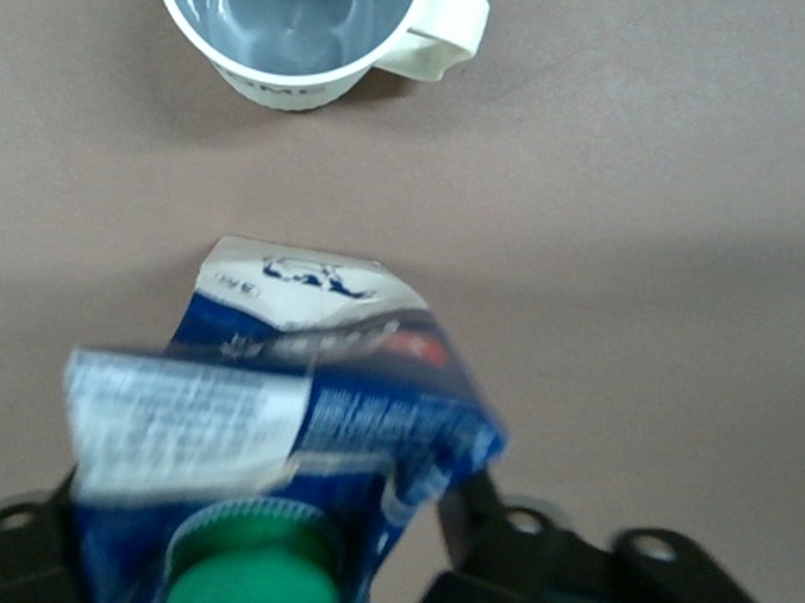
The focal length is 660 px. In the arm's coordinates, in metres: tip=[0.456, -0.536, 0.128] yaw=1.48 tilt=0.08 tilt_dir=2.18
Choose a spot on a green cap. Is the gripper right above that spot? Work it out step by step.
Green cap: pixel (253, 569)
Spot straight below the gripper: (287, 479)
Gap right in the image ≈ -0.005 m
Gap up in the image ≈ 0.009 m (measured in the arm's xy plane; from this camera angle, the point appears below the landing spot)
Image right, in the arm's axes = (cos(yaw), sin(yaw)) = (cos(1.48), sin(1.48)) = (0.091, 0.996)
Image up, in the arm's axes = (-sin(yaw), cos(yaw)) = (-0.996, 0.091)
Move = gap right * image right + gap up * image up = -0.005 * (0.091, 0.996) + 0.009 * (-0.996, 0.091) = (-0.009, -0.004) m
Target = tip + move = (0.456, -0.536) + (-0.009, -0.004) = (0.447, -0.540) m
Distance to move = sqrt((-0.009)^2 + (-0.004)^2) = 0.010 m
Lined up (within 0.02 m)? 0.010 < 0.02, so yes
